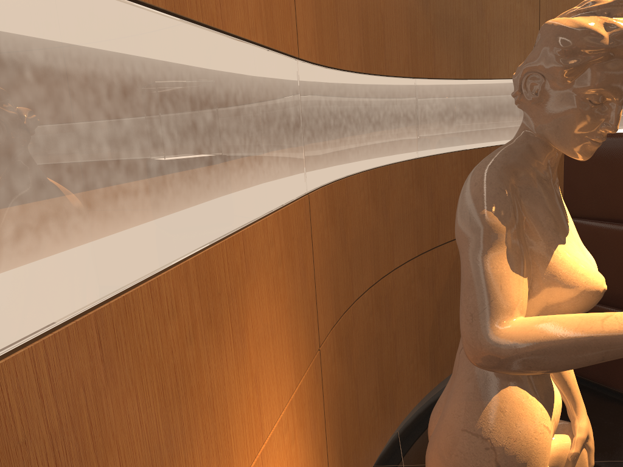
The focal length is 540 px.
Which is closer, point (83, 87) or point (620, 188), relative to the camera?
point (83, 87)

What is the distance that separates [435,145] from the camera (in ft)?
9.67

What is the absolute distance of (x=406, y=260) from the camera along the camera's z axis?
2.76m

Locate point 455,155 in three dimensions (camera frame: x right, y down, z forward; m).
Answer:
(0.83, -0.45, 3.11)

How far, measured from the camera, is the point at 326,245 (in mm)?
1876

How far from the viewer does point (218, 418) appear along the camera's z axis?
1026 millimetres

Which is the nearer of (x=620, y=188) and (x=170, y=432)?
(x=170, y=432)

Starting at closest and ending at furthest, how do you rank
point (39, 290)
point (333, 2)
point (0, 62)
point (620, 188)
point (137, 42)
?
point (0, 62) → point (39, 290) → point (137, 42) → point (333, 2) → point (620, 188)

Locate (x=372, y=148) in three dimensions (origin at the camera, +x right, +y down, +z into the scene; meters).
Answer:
(0.27, -0.38, 2.37)

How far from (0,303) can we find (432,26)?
272cm

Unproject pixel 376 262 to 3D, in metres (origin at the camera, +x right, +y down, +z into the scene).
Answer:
(0.30, 0.13, 2.45)

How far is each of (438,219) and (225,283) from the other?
7.08 ft

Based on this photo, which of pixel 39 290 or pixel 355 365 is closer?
pixel 39 290

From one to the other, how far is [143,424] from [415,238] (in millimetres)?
2208

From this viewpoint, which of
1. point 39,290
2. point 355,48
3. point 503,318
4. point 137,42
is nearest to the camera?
point 39,290

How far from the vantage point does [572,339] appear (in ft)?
2.57

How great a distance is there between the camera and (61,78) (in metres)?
0.64

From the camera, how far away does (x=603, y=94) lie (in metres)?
0.89

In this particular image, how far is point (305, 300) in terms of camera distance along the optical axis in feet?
5.31

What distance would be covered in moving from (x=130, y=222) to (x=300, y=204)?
0.85 m

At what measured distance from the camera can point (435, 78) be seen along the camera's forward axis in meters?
2.88

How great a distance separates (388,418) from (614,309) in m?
1.47

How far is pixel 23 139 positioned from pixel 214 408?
0.62 meters
